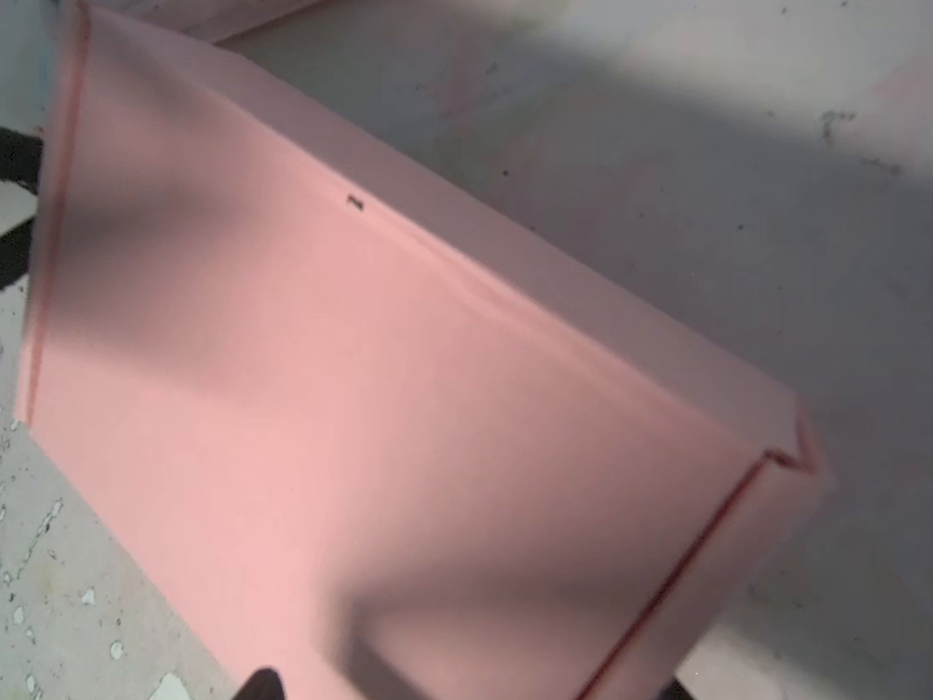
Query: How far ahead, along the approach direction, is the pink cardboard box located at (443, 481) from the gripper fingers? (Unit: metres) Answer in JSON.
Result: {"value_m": 0.011}
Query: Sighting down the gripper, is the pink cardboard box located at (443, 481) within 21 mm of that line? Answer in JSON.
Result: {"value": false}
